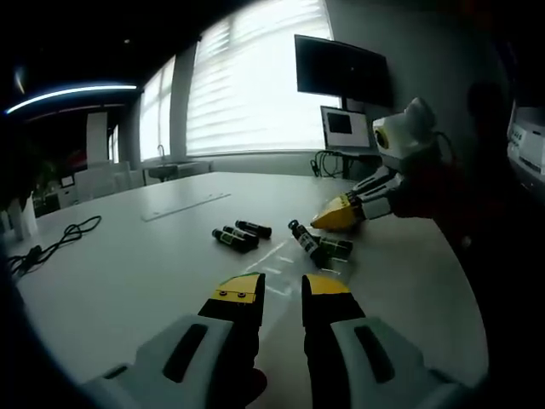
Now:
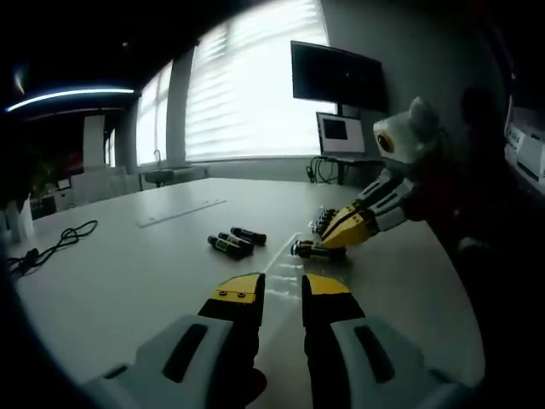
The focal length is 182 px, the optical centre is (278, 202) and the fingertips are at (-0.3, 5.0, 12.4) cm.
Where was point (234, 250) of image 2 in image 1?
[239, 243]
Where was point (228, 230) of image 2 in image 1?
[233, 223]
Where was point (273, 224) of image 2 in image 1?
[278, 217]
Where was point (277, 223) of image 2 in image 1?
[282, 216]
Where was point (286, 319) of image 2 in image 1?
[286, 309]
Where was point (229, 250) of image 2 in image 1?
[234, 244]
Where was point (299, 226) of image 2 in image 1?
[304, 219]
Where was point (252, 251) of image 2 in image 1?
[257, 244]
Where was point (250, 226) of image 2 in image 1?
[255, 219]
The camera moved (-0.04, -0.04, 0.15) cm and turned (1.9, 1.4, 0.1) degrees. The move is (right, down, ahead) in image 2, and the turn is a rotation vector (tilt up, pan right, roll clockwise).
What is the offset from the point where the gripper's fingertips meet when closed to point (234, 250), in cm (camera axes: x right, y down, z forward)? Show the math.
In image 1: (239, 243)
Lens distortion: small
Corrected for the turn = (239, 243) rotated by (-1.9, -1.4, -0.1) degrees = (234, 250)
Disparity in x = 234 - 234 = 0 px, too small to triangulate
Depth by eye ≈ 25.5 cm
Right of the camera ≈ -6.5 cm
Down from the camera ≈ 7.1 cm
Offset = (right, down, depth) - fingertips = (-6.5, 7.1, 25.5) - (-0.3, 5.0, 12.4) = (-6.2, 2.1, 13.1) cm
Is that point where the fingertips would close? no
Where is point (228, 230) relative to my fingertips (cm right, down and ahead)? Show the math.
In image 1: (233, 223)
Lens distortion: small
Corrected for the turn = (233, 223) rotated by (-1.9, -1.4, -0.1) degrees = (228, 229)
Disparity in y = 229 - 230 = -1 px, too small to triangulate
Depth by eye ≈ 36.1 cm
Right of the camera ≈ -10.3 cm
Down from the camera ≈ 5.7 cm
Offset = (right, down, depth) - fingertips = (-10.3, 5.7, 36.1) - (-0.3, 5.0, 12.4) = (-10.0, 0.7, 23.7) cm
Is that point where the fingertips would close? no
